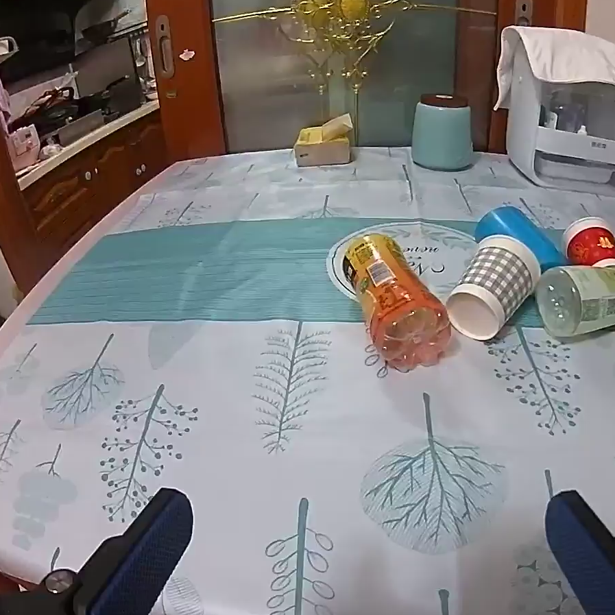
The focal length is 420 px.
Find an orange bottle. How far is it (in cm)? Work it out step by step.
Pixel: (396, 297)
Opposite edges: (362, 311), (428, 290)
Apparent size = √((428 − 362)² + (311 − 290)²) = 69 px
True size ≈ 6.0 cm
Depth = focal length × true size ÷ apparent size = 420 × 6.0 ÷ 69 = 36.5 cm
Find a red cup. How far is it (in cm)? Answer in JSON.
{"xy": [593, 242], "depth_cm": 44.1}
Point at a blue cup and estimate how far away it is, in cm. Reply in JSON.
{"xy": [515, 232], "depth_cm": 44.7}
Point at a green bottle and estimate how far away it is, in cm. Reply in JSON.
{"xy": [590, 300], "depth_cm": 36.4}
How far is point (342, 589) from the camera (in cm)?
23.7
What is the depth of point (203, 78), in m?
0.80
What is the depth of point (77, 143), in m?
1.36
